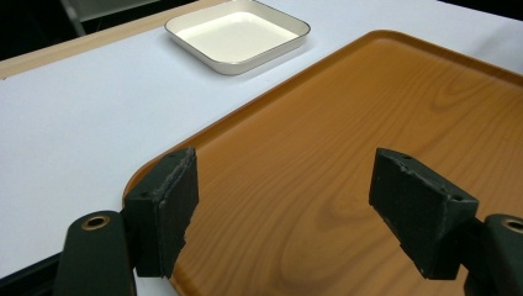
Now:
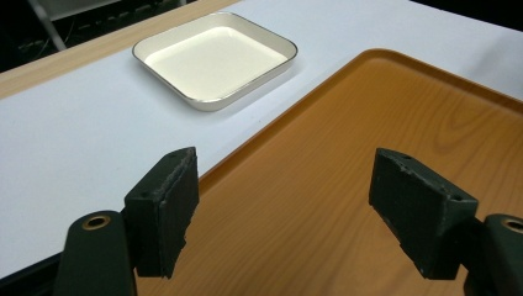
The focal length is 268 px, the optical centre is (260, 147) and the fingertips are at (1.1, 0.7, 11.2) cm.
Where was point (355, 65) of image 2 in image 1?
[362, 43]
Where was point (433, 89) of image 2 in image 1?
[434, 63]
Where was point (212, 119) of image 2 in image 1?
[233, 81]
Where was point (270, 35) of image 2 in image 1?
[286, 17]
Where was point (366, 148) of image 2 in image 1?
[367, 108]
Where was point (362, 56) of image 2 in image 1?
[368, 35]
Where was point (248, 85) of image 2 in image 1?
[265, 54]
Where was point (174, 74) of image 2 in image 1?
[200, 45]
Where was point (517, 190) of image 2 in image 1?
[504, 141]
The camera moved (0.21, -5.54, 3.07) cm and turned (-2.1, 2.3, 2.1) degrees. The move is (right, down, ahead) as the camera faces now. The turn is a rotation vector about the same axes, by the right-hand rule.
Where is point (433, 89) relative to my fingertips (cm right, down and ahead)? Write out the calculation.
In image 1: (434, 63)
Lens distortion: small
With the camera's turn undone = (434, 63) rotated by (2.1, -2.3, -2.1) degrees = (418, 48)
Parallax in y = 48 - 89 = -41 px
Pixels from centre = 48 - 147 = -99 px
Depth = (focal length * move down - pixels from centre * move ahead) / parallax = (268 * (-5.54) - (-99) * 3.07) / (-41) = (-1484.72 - (-303.93)) / (-41) = -1180.79 / (-41) = 28.8 cm
Right of the camera ≈ 18.8 cm
Down from the camera ≈ -6.3 cm
From the fingertips = (right, down, depth) - fingertips = (18.8, -6.3, 28.8) - (1.1, 0.7, 11.2) = (17.7, -7.0, 17.6) cm
If I closed now, would that point be between the fingertips? no
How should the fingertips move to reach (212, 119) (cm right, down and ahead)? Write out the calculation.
In image 1: (233, 81)
Lens distortion: small
With the camera's turn undone = (233, 81) rotated by (2.1, -2.3, -2.1) degrees = (219, 71)
Parallax in y = 71 - 119 = -48 px
Pixels from centre = 71 - 147 = -76 px
Depth = (focal length * move down - pixels from centre * move ahead) / parallax = (268 * (-5.54) - (-76) * 3.07) / (-48) = (-1484.72 - (-233.32)) / (-48) = -1251.4 / (-48) = 26.1 cm
Right of the camera = (x - centre x) * depth / focal length = (212 - 260) * 26.1 / 268 = -4.7 cm
Down from the camera = (y - centre y) * depth / focal length = (119 - 147) * 26.1 / 268 = -2.7 cm
From the fingertips = (right, down, depth) - fingertips = (-4.7, -2.7, 26.1) - (1.1, 0.7, 11.2) = (-5.8, -3.4, 14.9) cm
If I closed now, would that point be between the fingertips? no
